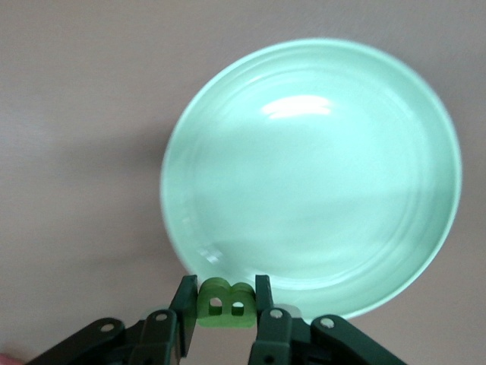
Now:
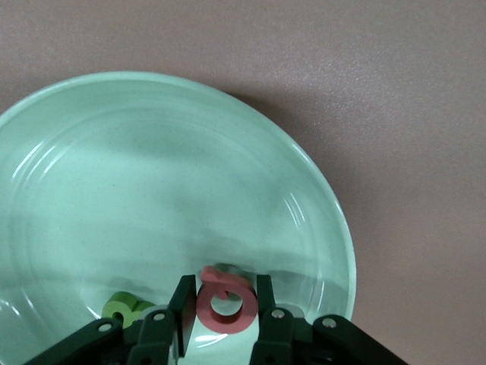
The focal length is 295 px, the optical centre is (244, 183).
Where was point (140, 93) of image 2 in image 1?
[263, 66]
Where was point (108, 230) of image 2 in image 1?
[256, 179]
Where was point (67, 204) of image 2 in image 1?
[222, 171]
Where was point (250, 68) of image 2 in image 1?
[324, 25]
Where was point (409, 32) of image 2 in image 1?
out of view
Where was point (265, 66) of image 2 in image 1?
[334, 20]
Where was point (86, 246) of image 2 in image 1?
[243, 198]
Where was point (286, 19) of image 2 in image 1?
out of view
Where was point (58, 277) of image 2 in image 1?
[228, 229]
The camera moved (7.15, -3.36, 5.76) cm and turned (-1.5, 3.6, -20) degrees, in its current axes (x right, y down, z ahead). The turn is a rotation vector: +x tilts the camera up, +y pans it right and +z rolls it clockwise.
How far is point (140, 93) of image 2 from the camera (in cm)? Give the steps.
In image 1: (263, 66)
Lens distortion: small
Without the rotation = (263, 66) rotated by (1.5, -3.6, 20) degrees = (285, 68)
Disparity in x = 285 - 140 = 145 px
Pixels from centre = 285 - 244 = 41 px
Depth = (focal length * move right - pixels from centre * move ahead) / disparity = (295 * 7.15 - 41 * 5.76) / 145 = (2109.25 - 236.16) / 145 = 1873.09 / 145 = 12.9 cm
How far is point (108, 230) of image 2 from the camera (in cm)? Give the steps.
In image 1: (256, 179)
Lens distortion: small
Without the rotation = (256, 179) rotated by (1.5, -3.6, 20) degrees = (240, 173)
Disparity in x = 240 - 108 = 132 px
Pixels from centre = 240 - 244 = -4 px
Depth = (focal length * move right - pixels from centre * move ahead) / disparity = (295 * 7.15 - (-4) * 5.76) / 132 = (2109.25 - (-23.04)) / 132 = 2132.29 / 132 = 16.2 cm
